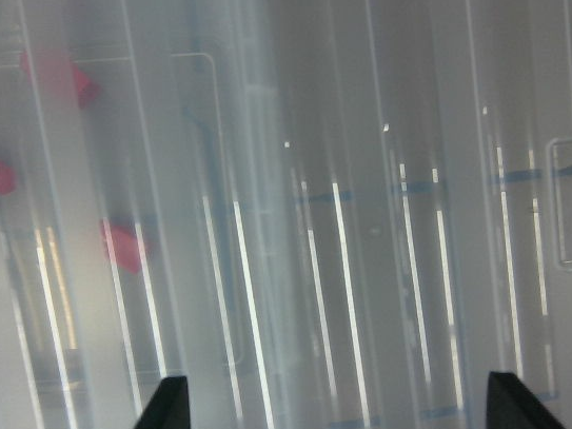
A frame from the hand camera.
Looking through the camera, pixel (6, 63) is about 30 cm away.
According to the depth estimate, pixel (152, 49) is 30 cm from the camera.
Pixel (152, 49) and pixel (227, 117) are 6 cm apart.
